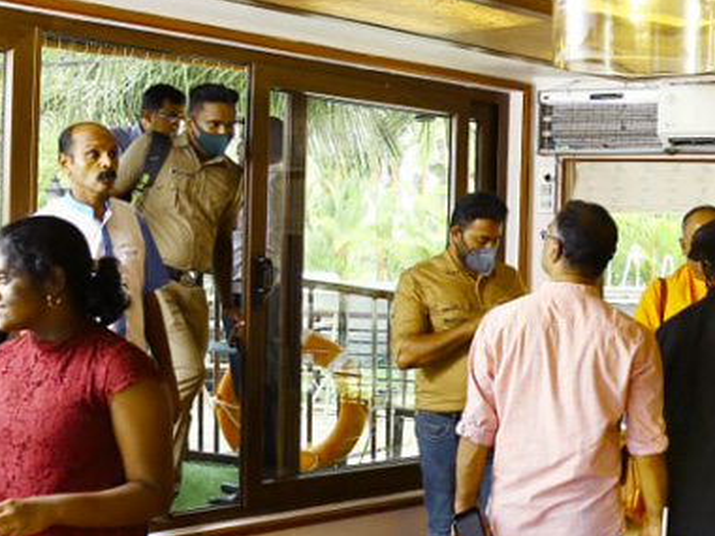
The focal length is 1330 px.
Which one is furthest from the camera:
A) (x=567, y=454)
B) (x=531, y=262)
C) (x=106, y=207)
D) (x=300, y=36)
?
(x=531, y=262)

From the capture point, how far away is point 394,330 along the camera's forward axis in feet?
17.0

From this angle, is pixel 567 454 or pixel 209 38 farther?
pixel 209 38

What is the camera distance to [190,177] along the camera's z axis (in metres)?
5.32

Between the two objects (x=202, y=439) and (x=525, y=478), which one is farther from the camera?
(x=202, y=439)

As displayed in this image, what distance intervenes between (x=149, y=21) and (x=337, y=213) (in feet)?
4.01

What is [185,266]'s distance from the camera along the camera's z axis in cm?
527

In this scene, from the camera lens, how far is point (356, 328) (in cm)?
599

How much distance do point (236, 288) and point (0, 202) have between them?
106 centimetres

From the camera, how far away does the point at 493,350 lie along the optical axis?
337 cm

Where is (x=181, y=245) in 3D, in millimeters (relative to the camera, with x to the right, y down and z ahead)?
(-648, -83, 5254)

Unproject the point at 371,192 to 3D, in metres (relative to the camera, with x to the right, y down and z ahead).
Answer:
(0.07, -0.33, 6.04)

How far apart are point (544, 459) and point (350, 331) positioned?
2.76 m

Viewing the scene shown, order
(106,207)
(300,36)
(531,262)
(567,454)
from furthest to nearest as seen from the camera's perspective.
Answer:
(531,262) > (300,36) > (106,207) > (567,454)

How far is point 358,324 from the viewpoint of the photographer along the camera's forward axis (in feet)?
19.7

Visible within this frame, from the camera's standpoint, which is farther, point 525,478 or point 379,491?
point 379,491

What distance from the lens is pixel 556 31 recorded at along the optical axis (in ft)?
7.00

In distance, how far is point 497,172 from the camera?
259 inches

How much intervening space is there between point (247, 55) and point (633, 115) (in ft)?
6.09

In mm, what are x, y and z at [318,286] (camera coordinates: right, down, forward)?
(-155, 81, 5811)

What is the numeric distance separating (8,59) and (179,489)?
170 cm

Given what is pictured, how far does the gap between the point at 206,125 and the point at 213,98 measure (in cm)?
11

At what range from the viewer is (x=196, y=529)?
206 inches
